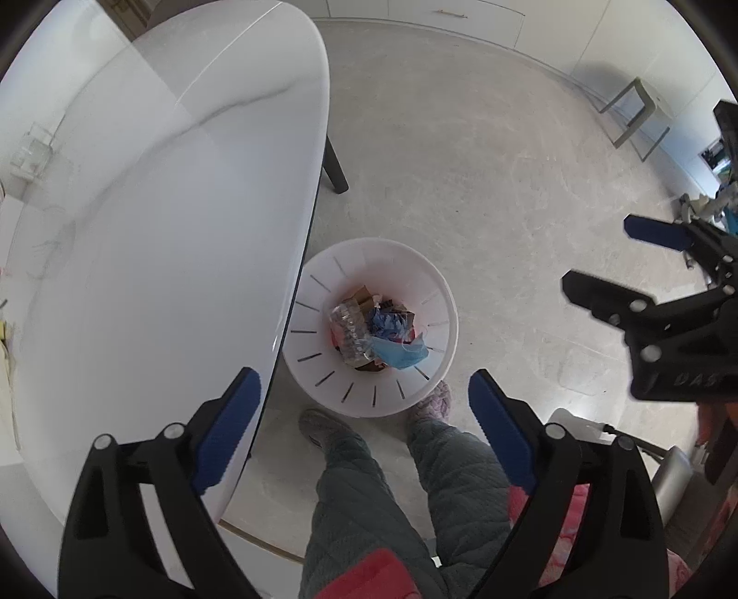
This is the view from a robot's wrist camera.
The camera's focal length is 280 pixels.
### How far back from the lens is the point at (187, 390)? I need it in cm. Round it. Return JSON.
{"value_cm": 14}

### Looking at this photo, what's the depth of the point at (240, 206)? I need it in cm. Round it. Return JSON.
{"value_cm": 15}

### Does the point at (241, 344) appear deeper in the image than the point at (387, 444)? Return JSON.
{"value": false}

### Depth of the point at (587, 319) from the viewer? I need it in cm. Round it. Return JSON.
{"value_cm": 82}

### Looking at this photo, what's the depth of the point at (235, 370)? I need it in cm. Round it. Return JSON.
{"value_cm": 14}

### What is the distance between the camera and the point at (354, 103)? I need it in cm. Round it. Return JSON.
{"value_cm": 102}

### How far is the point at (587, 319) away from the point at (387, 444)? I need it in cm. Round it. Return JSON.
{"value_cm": 87}

